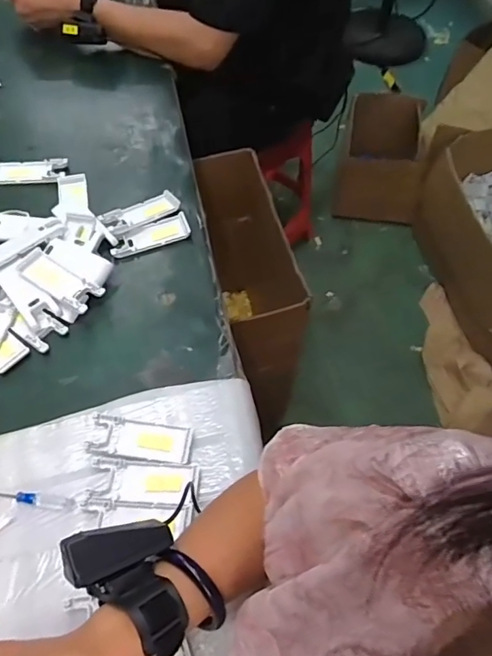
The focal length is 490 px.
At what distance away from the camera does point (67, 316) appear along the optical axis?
571 millimetres

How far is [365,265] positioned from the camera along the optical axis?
161.4cm

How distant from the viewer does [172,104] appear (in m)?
0.79

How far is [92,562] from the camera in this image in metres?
0.32

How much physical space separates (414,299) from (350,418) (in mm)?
427

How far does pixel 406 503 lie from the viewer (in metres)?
0.21

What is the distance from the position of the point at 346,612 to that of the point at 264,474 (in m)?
0.16

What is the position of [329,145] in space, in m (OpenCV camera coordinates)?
(0.229, -0.503, 1.341)

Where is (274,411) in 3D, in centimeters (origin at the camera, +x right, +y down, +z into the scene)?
(6.3, 18.0, 105.4)

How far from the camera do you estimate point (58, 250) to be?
1.933 feet

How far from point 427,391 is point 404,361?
105mm

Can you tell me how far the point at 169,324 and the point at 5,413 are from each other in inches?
7.85

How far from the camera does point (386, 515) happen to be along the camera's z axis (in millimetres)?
215

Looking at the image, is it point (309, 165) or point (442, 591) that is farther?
point (309, 165)

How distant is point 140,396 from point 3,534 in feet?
0.57

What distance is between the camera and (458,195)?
3.998 ft

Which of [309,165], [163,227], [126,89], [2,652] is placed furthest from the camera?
[309,165]

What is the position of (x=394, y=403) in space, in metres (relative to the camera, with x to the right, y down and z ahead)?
(0.436, 0.221, 1.430)

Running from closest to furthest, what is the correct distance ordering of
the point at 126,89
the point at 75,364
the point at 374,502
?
the point at 374,502 → the point at 75,364 → the point at 126,89

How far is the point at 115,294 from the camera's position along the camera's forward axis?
0.59 m

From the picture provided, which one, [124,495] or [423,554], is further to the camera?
[124,495]

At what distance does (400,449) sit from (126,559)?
0.21m

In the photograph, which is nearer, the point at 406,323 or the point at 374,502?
the point at 374,502
